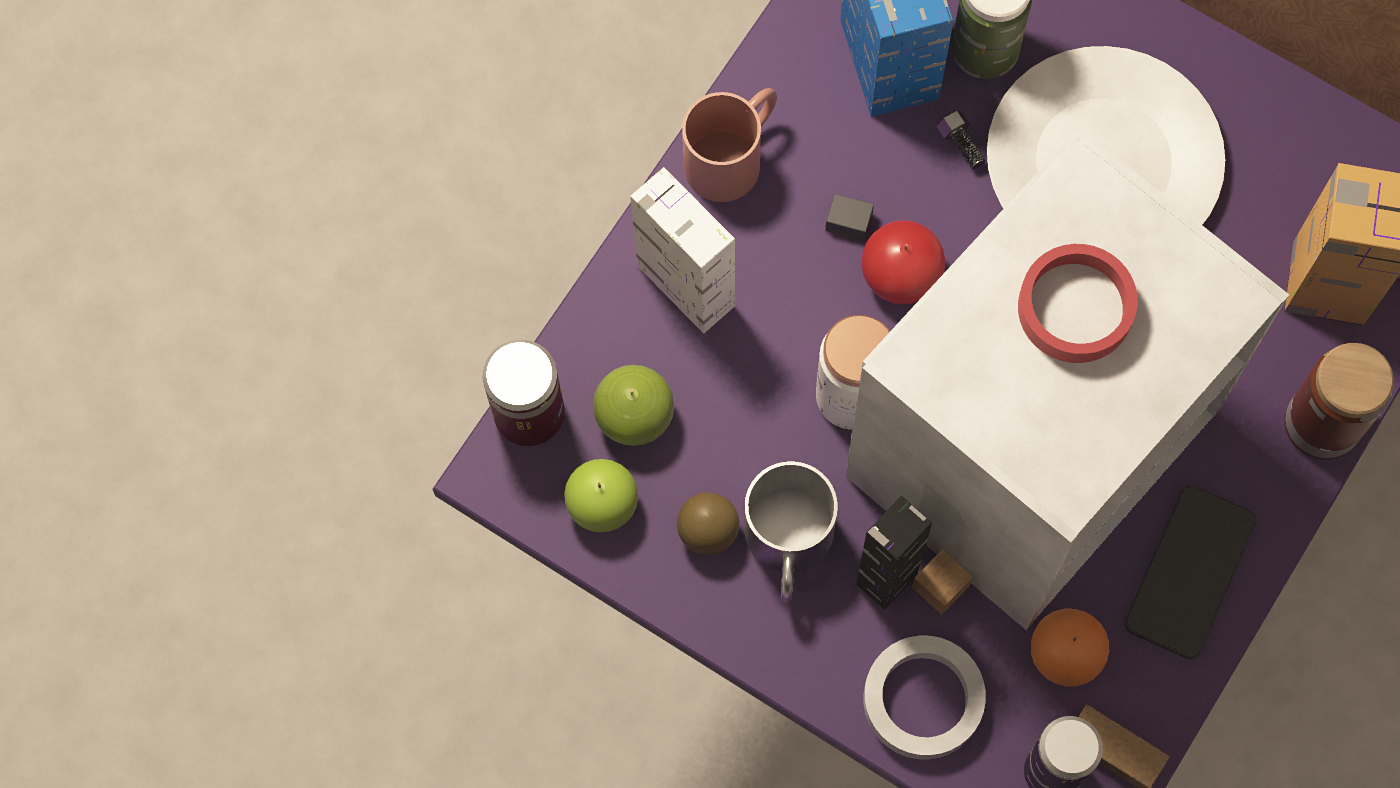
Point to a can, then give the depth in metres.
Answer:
(1064, 754), 2.218 metres

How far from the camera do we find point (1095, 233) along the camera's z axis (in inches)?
84.61

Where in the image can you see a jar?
(1339, 401)

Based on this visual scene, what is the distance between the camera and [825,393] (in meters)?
2.378

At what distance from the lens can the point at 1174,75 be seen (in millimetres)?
2525

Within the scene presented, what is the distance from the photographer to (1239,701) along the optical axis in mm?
3215

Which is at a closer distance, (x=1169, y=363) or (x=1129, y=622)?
(x=1169, y=363)

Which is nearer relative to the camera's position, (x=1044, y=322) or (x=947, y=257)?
(x=1044, y=322)

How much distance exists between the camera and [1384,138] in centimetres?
252.3

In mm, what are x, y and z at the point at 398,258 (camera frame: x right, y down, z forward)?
(-387, -174, 3398)

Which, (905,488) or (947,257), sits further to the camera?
(947,257)

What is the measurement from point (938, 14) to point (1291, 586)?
1.175 meters

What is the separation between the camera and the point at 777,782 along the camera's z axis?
319.3cm

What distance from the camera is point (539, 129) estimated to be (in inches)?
135.76

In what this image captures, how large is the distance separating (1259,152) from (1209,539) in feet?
1.273

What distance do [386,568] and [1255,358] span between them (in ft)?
4.084

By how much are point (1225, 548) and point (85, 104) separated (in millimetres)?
1748

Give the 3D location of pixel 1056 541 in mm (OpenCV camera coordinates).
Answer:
(283, 117, 2099)

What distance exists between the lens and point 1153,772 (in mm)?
2321
